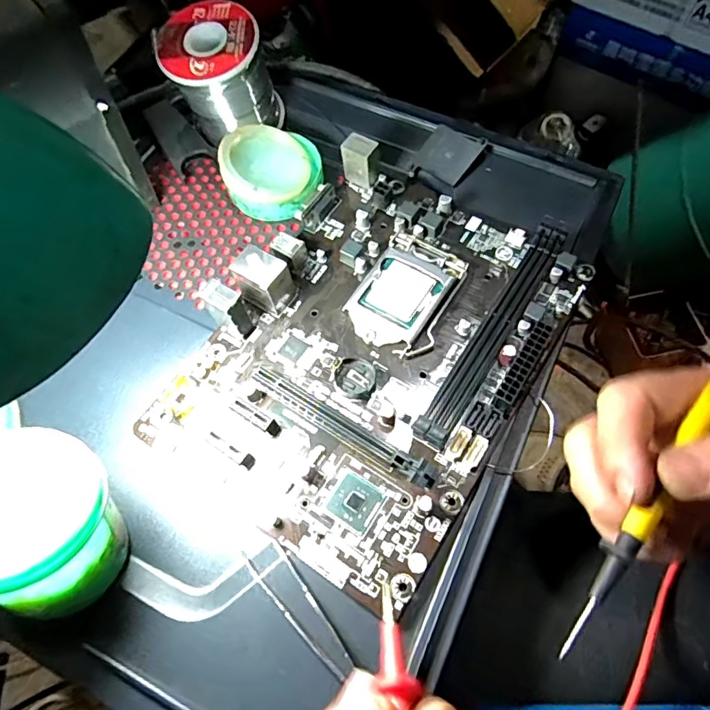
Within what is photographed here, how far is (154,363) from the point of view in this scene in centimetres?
28.8

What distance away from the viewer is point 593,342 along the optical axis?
73.6cm

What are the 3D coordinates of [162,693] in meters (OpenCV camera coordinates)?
(-0.084, 0.147, 0.217)

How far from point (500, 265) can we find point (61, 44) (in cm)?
24.5

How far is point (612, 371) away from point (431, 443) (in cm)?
58.1

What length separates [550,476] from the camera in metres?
0.631

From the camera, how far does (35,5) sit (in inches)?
8.19

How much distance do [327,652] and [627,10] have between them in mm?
763

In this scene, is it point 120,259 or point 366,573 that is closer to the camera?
point 120,259

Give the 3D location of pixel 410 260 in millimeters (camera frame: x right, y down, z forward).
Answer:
(34, -57, 302)

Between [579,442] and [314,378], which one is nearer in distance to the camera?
[579,442]

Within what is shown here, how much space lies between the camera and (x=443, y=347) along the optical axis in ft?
0.913

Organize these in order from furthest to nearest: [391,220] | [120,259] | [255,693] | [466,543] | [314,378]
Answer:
[391,220] → [314,378] → [466,543] → [255,693] → [120,259]

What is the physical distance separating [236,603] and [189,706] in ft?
0.141

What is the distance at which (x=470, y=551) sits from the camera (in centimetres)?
24.6

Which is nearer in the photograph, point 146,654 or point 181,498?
point 146,654

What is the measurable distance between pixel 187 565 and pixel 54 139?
193 millimetres

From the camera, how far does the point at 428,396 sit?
0.877 feet

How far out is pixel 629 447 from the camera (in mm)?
186

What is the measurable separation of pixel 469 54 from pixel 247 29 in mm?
505

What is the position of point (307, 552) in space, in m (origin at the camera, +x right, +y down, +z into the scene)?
(-0.023, 0.094, 0.237)

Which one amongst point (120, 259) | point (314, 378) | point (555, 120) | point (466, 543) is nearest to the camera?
point (120, 259)

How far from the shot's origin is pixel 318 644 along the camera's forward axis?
217 mm
